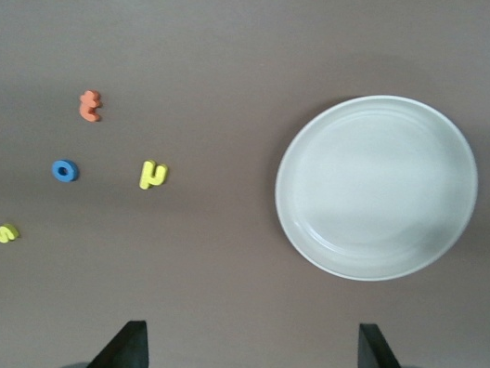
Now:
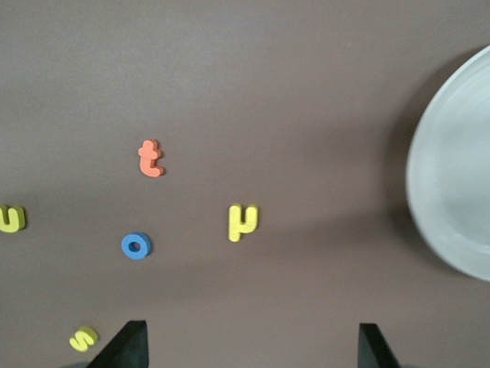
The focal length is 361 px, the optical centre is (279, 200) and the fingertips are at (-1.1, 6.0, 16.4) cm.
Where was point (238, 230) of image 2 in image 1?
[148, 181]
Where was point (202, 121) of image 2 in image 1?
[137, 88]
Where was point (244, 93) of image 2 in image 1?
[175, 76]
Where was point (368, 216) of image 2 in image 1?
[251, 198]
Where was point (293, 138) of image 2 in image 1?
[206, 121]
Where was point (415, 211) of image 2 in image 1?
[279, 203]
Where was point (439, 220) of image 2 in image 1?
[298, 215]
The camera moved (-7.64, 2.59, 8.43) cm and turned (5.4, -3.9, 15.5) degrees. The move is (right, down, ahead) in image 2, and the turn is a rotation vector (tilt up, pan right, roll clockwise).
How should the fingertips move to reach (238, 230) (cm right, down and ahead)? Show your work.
Match in image 1: (148, 181)
Lens distortion: small
Corrected for the turn = (148, 181) rotated by (-5.4, 3.9, -15.5) degrees = (179, 246)
Disparity in x = 179 - 238 = -59 px
Pixels from centre = 179 - 279 = -100 px
Depth = (focal length * move right - pixels from centre * move ahead) / disparity = (361 * (-7.64) - (-100) * 8.43) / (-59) = (-2758.04 - (-843)) / (-59) = -1915.04 / (-59) = 32.5 cm
Right of the camera = (x - centre x) * depth / focal length = (238 - 279) * 32.5 / 361 = -3.7 cm
Down from the camera = (y - centre y) * depth / focal length = (230 - 200) * 32.5 / 361 = 2.7 cm
Offset = (right, down, depth) - fingertips = (-3.7, 2.7, 32.5) - (-1.1, 6.0, 16.4) = (-2.6, -3.3, 16.1) cm
Between the fingers? no
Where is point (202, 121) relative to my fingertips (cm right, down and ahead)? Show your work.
Match in image 1: (137, 88)
Lens distortion: small
Corrected for the turn = (137, 88) rotated by (-5.4, 3.9, -15.5) degrees = (148, 163)
Disparity in x = 148 - 202 = -54 px
Pixels from centre = 148 - 279 = -131 px
Depth = (focal length * move right - pixels from centre * move ahead) / disparity = (361 * (-7.64) - (-131) * 8.43) / (-54) = (-2758.04 - (-1104.33)) / (-54) = -1653.71 / (-54) = 30.6 cm
Right of the camera = (x - centre x) * depth / focal length = (202 - 279) * 30.6 / 361 = -6.5 cm
Down from the camera = (y - centre y) * depth / focal length = (121 - 200) * 30.6 / 361 = -6.7 cm
Offset = (right, down, depth) - fingertips = (-6.5, -6.7, 30.6) - (-1.1, 6.0, 16.4) = (-5.4, -12.7, 14.2) cm
Between the fingers? no
